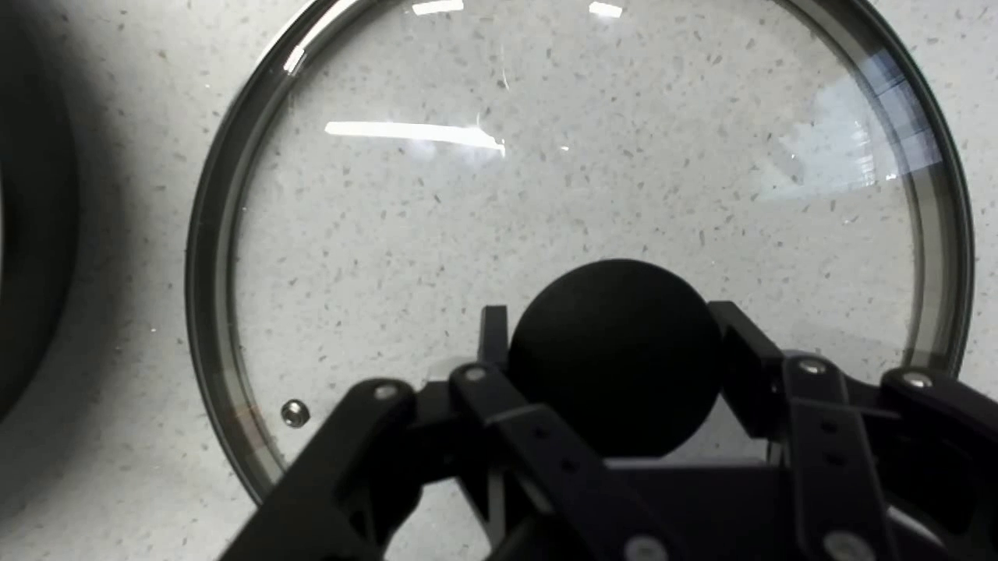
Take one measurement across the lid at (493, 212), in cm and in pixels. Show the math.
True size ~ 27.9 cm
Edge pixels: (189, 267), (947, 132)
Apparent size = sqrt((947 - 189)**2 + (267 - 132)**2) = 770 px
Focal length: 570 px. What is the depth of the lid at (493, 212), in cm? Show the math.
Distance from the camera = focal length * true size / apparent size = 570 * 27.9 / 770 = 20.7 cm
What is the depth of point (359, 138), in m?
0.20
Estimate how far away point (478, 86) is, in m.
0.20
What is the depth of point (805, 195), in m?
0.21
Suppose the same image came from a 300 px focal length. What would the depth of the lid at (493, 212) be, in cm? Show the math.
Distance from the camera = focal length * true size / apparent size = 300 * 27.9 / 770 = 10.9 cm
